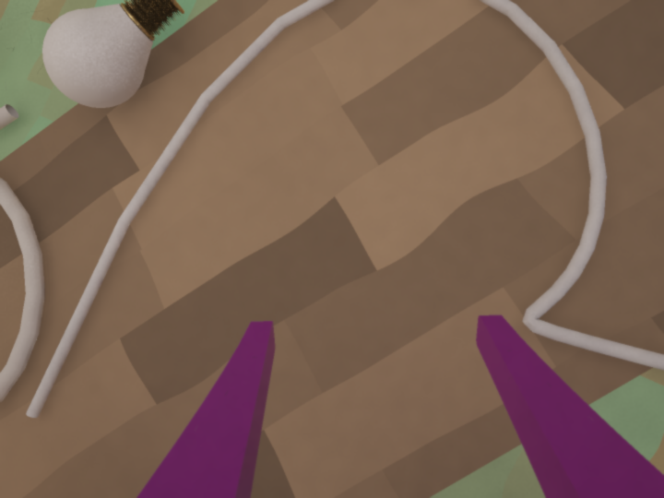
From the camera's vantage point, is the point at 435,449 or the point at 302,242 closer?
the point at 435,449

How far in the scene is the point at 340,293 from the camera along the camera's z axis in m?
0.18

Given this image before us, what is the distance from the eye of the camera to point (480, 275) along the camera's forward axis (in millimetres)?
172

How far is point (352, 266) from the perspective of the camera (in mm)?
182

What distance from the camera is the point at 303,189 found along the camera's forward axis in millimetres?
191

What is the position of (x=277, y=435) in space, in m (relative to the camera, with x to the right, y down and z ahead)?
(-0.019, 0.064, 0.179)

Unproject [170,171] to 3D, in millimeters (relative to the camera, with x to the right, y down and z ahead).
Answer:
(-64, -30, 205)

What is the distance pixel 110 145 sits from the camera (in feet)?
0.70

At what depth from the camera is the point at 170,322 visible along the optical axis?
0.638 ft

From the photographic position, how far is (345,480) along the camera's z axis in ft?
0.56

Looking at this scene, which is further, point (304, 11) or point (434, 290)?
point (304, 11)

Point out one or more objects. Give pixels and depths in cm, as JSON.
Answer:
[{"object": "bulb", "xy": [104, 50], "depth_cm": 18.5}]

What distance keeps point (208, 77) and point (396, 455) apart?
0.16 m

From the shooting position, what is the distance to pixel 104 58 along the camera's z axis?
18.5 centimetres

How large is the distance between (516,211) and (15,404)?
0.665 feet

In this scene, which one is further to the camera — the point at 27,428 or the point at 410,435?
the point at 27,428

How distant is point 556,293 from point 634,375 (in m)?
0.03

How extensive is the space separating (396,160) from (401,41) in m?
0.05
